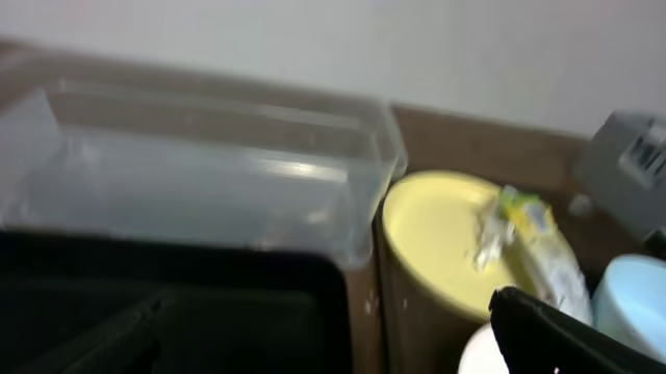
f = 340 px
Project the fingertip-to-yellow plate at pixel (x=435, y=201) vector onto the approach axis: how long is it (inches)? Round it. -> 10 inches
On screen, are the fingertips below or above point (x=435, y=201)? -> below
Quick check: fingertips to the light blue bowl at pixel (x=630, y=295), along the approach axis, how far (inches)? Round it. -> 6 inches
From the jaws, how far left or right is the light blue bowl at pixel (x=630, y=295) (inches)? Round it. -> right by 10 inches
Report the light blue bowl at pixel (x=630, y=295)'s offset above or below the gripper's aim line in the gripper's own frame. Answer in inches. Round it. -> down by 6 inches
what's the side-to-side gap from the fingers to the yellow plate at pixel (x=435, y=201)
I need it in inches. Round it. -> right by 4 inches
